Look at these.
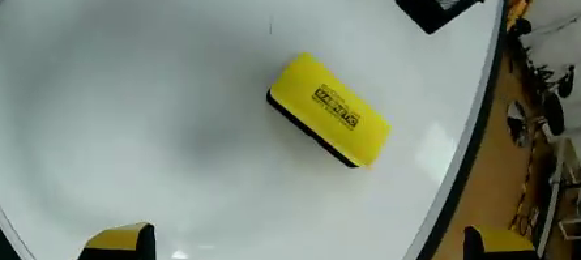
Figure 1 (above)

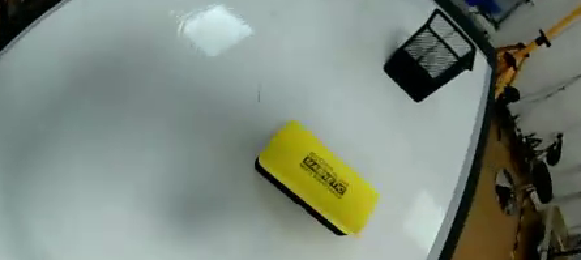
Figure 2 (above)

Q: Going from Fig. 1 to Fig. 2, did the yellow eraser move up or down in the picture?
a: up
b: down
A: b
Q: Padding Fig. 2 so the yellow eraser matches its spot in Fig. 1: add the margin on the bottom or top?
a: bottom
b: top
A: a
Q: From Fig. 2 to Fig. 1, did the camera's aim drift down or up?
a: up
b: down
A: b
